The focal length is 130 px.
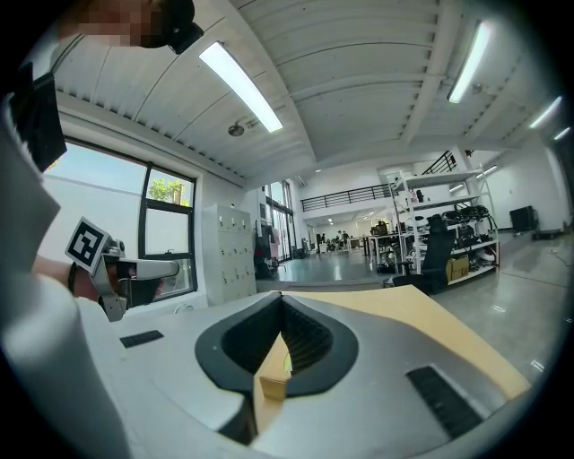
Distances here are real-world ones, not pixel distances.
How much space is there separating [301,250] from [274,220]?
1.298m

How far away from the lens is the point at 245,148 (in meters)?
2.079

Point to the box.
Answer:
(269, 381)

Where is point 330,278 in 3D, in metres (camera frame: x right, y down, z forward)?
(0.876, 0.958, 2.500)

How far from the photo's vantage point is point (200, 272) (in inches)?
78.96

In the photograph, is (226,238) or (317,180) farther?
(317,180)

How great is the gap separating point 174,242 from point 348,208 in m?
4.369

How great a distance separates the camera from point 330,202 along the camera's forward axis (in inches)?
163.11

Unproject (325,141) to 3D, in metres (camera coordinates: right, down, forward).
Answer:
(0.693, -1.555, 2.094)

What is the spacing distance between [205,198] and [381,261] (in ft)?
13.845

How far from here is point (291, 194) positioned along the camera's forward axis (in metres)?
4.499

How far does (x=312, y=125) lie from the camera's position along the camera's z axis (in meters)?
1.727

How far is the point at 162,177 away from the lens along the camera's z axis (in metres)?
1.713

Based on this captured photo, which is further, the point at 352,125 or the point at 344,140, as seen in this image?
the point at 344,140

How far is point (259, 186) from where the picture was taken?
9.818 ft

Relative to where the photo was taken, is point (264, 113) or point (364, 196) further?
point (364, 196)

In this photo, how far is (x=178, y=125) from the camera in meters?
1.289

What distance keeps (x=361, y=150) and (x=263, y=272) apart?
11.032 ft
